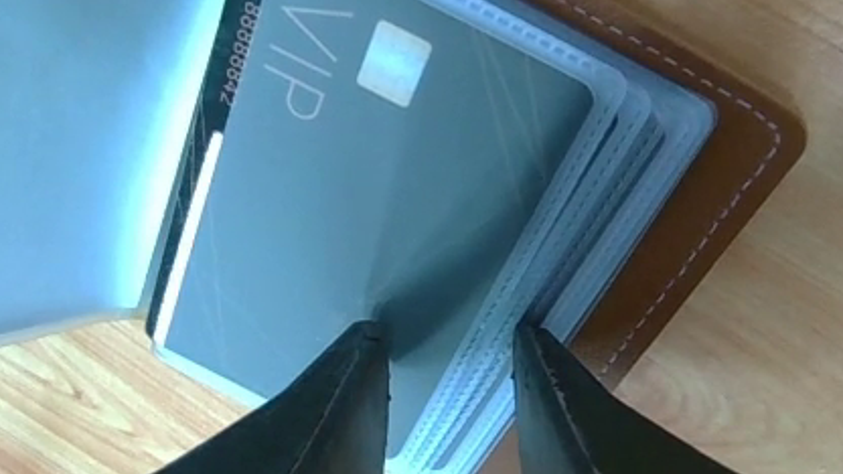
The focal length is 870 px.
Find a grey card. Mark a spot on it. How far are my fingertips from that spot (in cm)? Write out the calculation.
Where the fingertips would meet: pixel (426, 347), depth ≈ 14.9 cm
Grey card: pixel (422, 148), depth ≈ 13.0 cm
Ahead = object depth - fingertip depth = 13.0 - 14.9 = -1.9 cm
Right of the fingertips ≈ 0.0 cm
Down from the fingertips ≈ -3.2 cm
Distance = sqrt(ahead^2 + right^2 + down^2) = sqrt((-1.9)^2 + 0.0^2 + (-3.2)^2) = 3.7 cm
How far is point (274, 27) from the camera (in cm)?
12.7
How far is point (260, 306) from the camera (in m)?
0.15
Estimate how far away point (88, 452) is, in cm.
21.0
